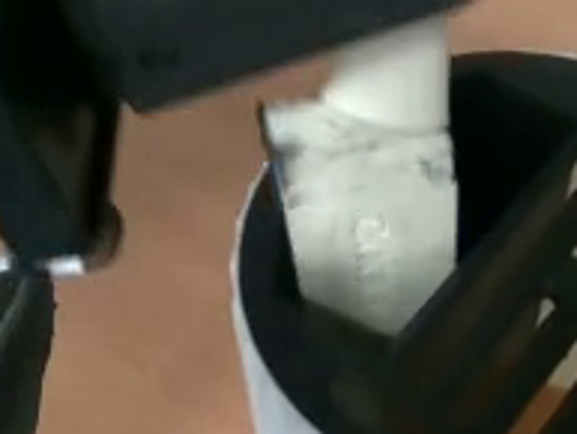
1. How far from the surface at (x=246, y=61) is the surface at (x=100, y=399)? Give it in m. Round it. Number only.
0.31
2. depth of the surface at (x=177, y=19)
Give it in m. Round it. Number only.
0.19
3. From where this photo was taken, how far away is the surface at (x=261, y=312)? Give it in m. Round it. Number only.
0.24
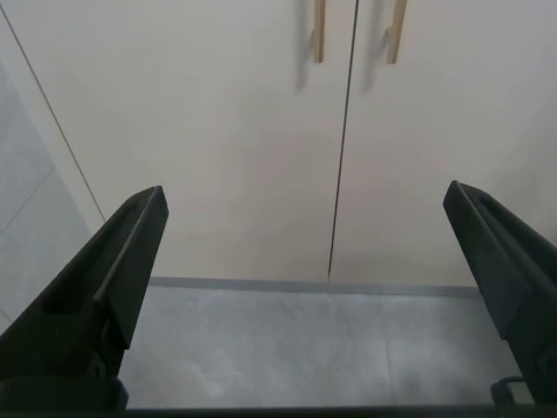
4. How far from the closed cabinet doors at pixel (x=200, y=151) is the surface at (x=196, y=116)? Give it in m. Round it. Number only.
0.06
5. depth of the closed cabinet doors at pixel (x=200, y=151)
Give it in m. Round it. Number only.
0.57
6. From where this photo was taken, how far away is the surface at (x=356, y=358)? Give it in m. Round it. Number only.
0.79
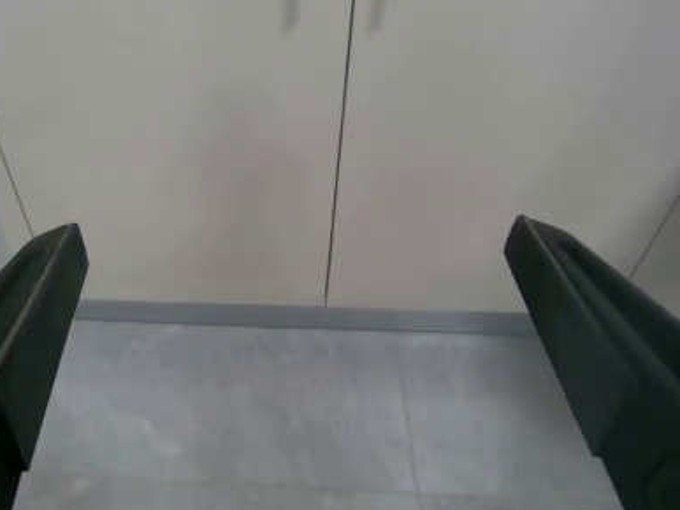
7. How far from the cabinet doors at pixel (x=355, y=101) is the surface at (x=615, y=185)? Give it in m. Round it. Number only.
0.35
8. depth of the cabinet doors at pixel (x=355, y=101)
Give it in m. Round it. Number only.
0.66
9. From where this photo was taken, how far away is the surface at (x=489, y=134)? Give it in m. Round it. Number only.
0.70
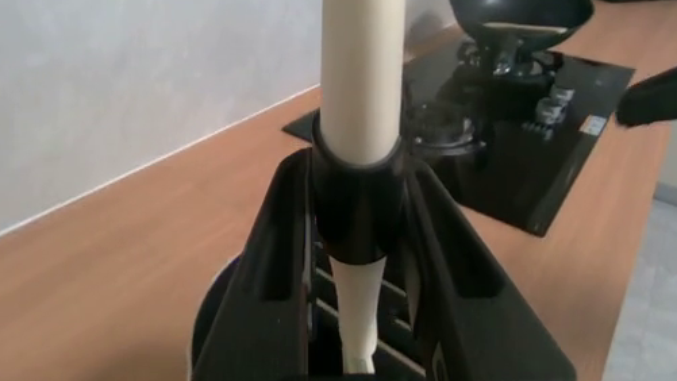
10. How far from the handle at pixel (x=362, y=33) is the black cooktop at pixel (x=526, y=142)? Give it in m. Round it. Number only.
0.65
11. depth of the black cooktop at pixel (x=526, y=142)
Give it in m. Round it. Number only.
0.67
12. From where this photo was taken, how far away is the dark pan at pixel (x=519, y=0)? Give it in m. Round it. Number only.
0.90
